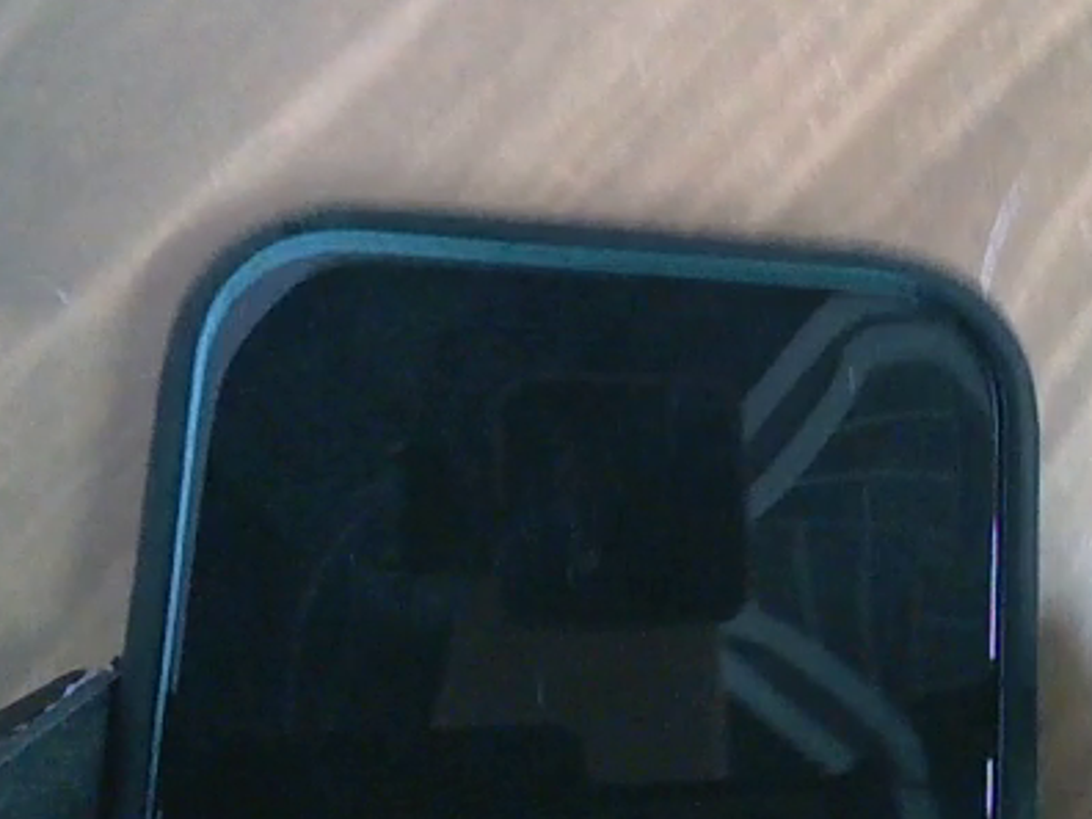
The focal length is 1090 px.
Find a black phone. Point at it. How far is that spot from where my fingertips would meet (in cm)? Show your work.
Where the fingertips would meet: at (652, 733), depth ≈ 9.5 cm
Black phone: at (583, 621), depth ≈ 9.4 cm
Forward = object depth - fingertip depth = 9.4 - 9.5 = -0.1 cm
Right of the fingertips ≈ -0.6 cm
Down from the fingertips ≈ -1.0 cm
Total distance = √(forward² + right² + down²) = √((-0.1)² + (-0.6)² + (-1.0)²) = 1.2 cm
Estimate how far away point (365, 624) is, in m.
0.09
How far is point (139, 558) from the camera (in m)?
0.09
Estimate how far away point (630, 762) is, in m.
0.09
